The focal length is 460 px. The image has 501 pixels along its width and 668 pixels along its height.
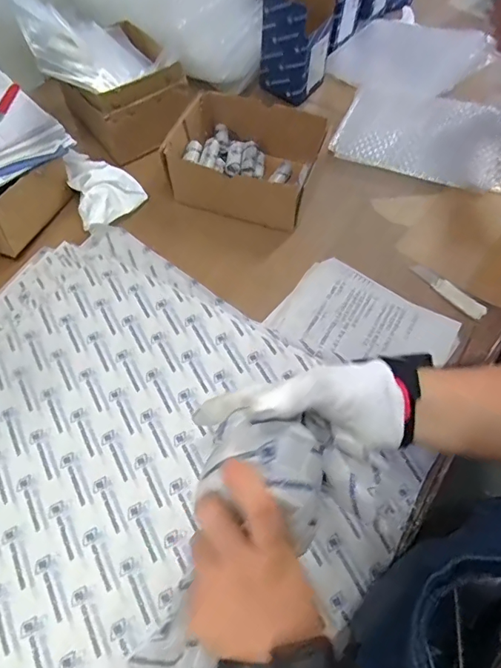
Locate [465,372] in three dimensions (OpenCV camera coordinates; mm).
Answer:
(163, 29, 350)

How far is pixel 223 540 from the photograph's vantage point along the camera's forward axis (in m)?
0.27

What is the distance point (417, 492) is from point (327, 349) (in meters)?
0.19

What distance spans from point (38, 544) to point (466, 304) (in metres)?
0.56

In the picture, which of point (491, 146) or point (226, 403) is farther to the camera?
point (491, 146)

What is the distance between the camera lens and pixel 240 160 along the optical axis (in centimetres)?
70.3

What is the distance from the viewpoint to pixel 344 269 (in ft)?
2.12

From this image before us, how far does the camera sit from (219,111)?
0.73 m

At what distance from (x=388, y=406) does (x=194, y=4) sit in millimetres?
817

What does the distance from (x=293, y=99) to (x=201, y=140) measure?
0.731 feet

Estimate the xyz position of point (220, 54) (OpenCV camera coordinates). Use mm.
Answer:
(-53, -492, 815)

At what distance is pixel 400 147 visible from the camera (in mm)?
751

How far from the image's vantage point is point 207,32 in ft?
2.71

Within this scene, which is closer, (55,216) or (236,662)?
(236,662)

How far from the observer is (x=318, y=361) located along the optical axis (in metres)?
0.54

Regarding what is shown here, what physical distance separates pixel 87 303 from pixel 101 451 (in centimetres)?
19.6

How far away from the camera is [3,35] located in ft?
2.35

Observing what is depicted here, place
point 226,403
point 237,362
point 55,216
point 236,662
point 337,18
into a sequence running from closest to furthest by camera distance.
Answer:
point 236,662, point 226,403, point 237,362, point 55,216, point 337,18

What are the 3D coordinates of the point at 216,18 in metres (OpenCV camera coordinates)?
(-0.060, -0.546, 0.801)

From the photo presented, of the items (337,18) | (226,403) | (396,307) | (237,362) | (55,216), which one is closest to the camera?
(226,403)

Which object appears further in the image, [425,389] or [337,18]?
[337,18]

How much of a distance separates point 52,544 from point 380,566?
0.31 metres

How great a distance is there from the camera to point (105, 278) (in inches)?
23.97
